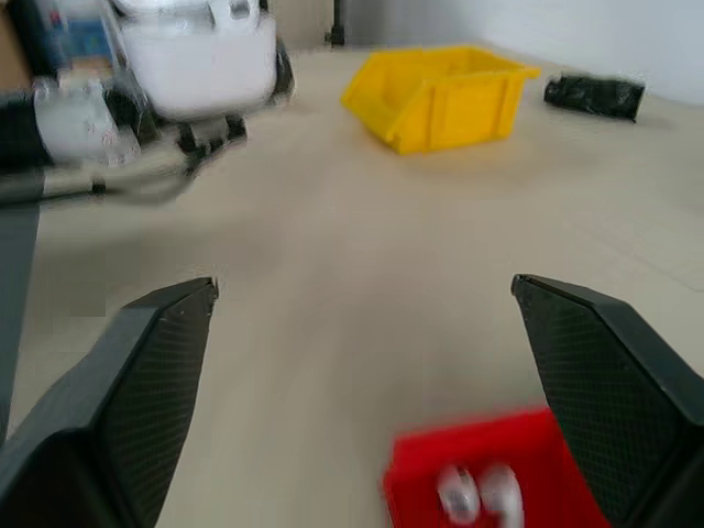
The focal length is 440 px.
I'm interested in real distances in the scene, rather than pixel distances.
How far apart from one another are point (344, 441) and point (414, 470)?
34mm

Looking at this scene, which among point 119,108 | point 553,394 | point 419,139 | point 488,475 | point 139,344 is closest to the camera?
point 139,344

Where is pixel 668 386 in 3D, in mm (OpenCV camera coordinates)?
(45, 17, 59)

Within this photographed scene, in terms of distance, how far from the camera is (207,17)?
0.667ft

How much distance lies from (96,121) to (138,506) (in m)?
0.278

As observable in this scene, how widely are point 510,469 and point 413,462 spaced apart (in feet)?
0.144

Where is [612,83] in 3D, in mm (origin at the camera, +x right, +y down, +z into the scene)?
(355, -240, 573)

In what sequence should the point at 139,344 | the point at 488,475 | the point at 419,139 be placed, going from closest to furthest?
the point at 139,344, the point at 488,475, the point at 419,139

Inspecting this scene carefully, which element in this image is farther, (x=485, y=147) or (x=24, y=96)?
(x=485, y=147)

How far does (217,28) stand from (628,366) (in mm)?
216

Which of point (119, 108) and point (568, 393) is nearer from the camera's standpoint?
point (568, 393)

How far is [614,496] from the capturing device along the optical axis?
0.067 m

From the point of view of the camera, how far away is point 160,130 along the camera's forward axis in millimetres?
274

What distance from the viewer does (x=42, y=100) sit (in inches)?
10.87

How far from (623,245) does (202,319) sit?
351 millimetres

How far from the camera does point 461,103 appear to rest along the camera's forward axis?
44.7 centimetres

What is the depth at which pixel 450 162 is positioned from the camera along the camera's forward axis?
1.485ft

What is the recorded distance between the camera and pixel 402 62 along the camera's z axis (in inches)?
20.15

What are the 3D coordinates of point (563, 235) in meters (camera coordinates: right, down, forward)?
(0.176, -0.022, 0.348)

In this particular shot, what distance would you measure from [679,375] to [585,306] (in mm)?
18

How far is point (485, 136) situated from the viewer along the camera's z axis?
0.489 meters

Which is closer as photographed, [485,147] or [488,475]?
[488,475]

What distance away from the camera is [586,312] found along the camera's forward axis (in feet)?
0.245
